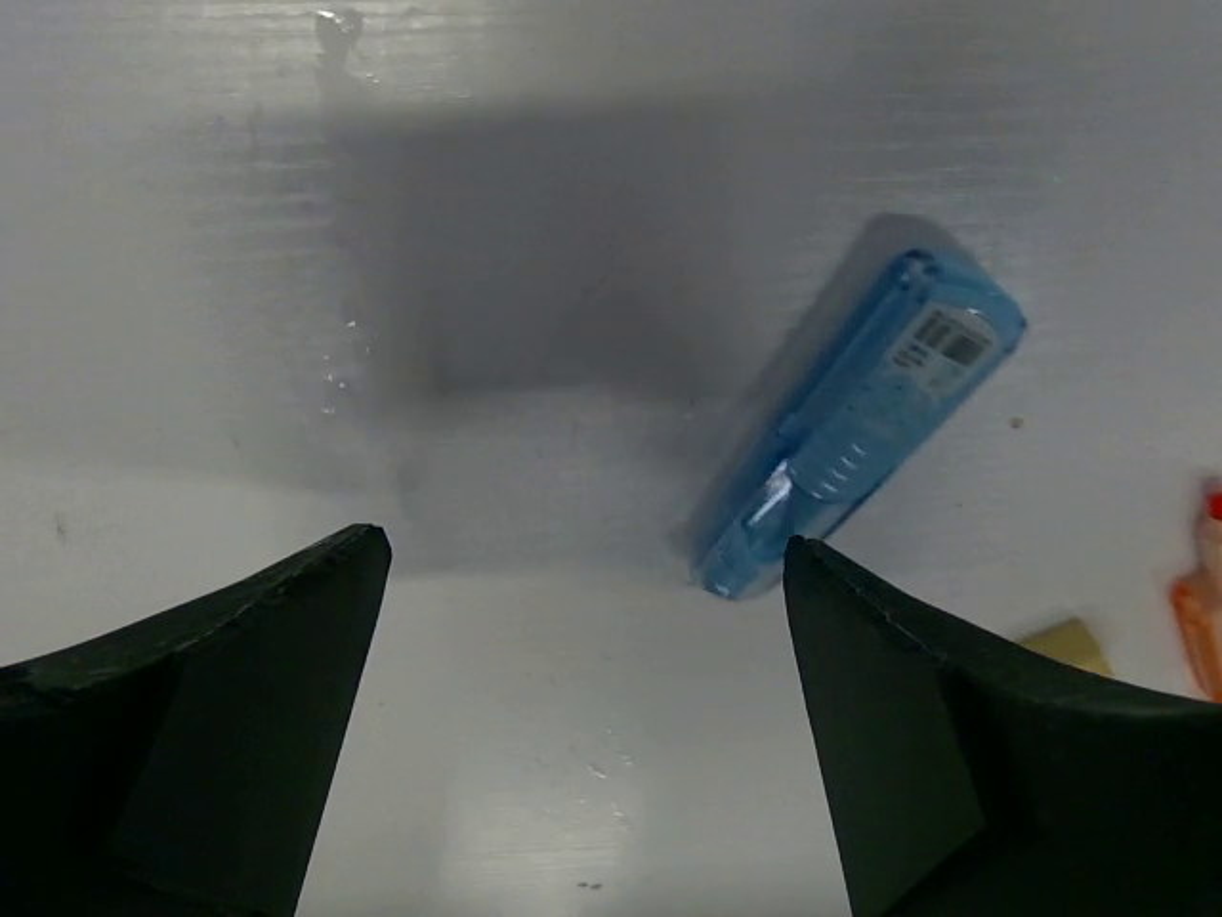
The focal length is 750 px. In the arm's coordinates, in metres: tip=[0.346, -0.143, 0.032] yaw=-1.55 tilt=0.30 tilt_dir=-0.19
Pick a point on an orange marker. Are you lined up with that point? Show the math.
Orange marker: at (1198, 591)
Where the gripper would land: (578, 501)
Offset right in the image ≈ 0.149 m
Offset up in the image ≈ -0.028 m
Image right, in the arm's axes = (cos(yaw), sin(yaw)) = (cos(-1.55), sin(-1.55)) = (0.021, -1.000)
Image up, in the arm's axes = (-sin(yaw), cos(yaw)) = (1.000, 0.021)
Move = offset right * image right + offset up * image up = 0.149 * (0.021, -1.000) + (-0.028) * (1.000, 0.021) = (-0.025, -0.150) m
New position = tip + move = (0.346, -0.143) + (-0.025, -0.150) = (0.321, -0.293) m
Distance to move = sqrt((-0.025)^2 + (-0.150)^2) = 0.152 m
Lined up (within 0.02 m)? 0.152 >= 0.02, so no
